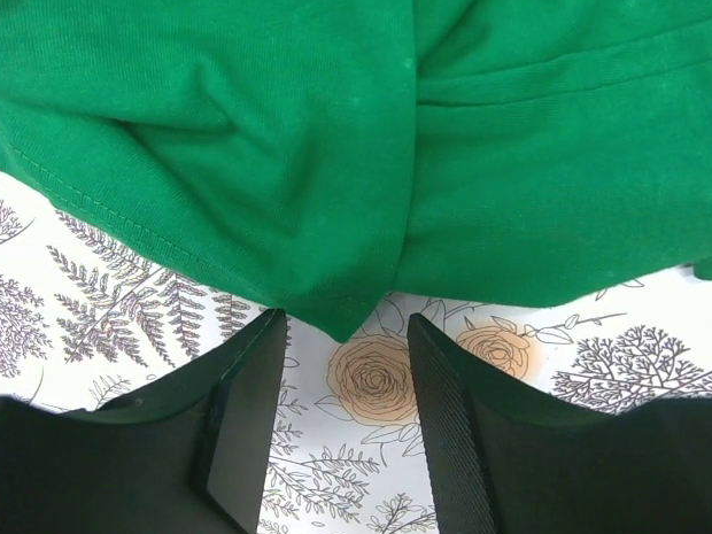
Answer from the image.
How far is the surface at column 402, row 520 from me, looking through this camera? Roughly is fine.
The distance from the camera to the surface at column 402, row 520 is 8 in.
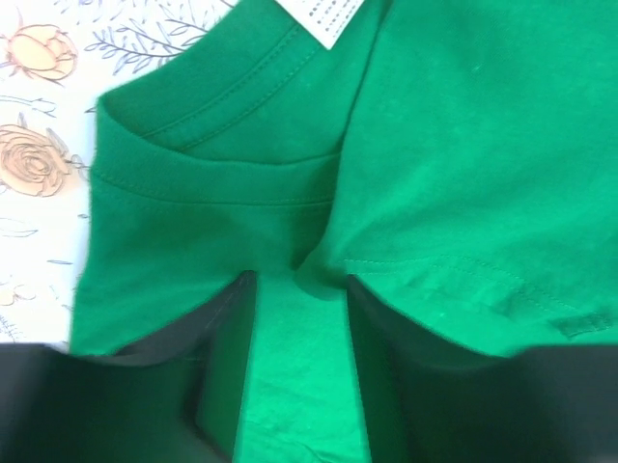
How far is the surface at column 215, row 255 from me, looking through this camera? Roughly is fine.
The distance from the camera to the surface at column 215, row 255 is 6 in.
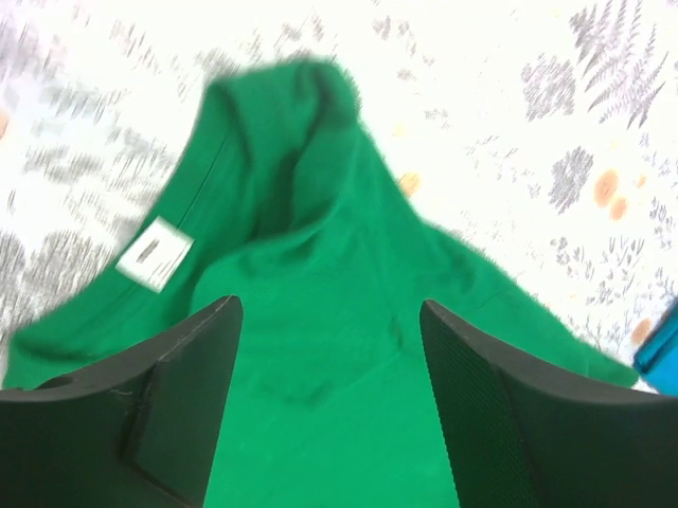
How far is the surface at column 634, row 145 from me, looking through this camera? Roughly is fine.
The distance from the camera to the surface at column 634, row 145 is 16 in.
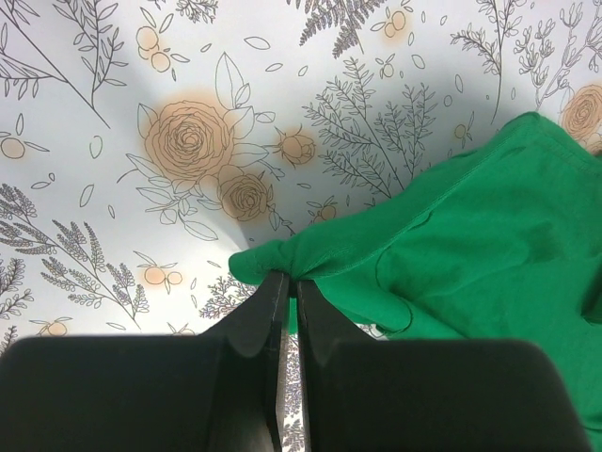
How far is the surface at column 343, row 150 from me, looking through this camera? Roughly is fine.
The distance from the camera to the surface at column 343, row 150 is 8 in.
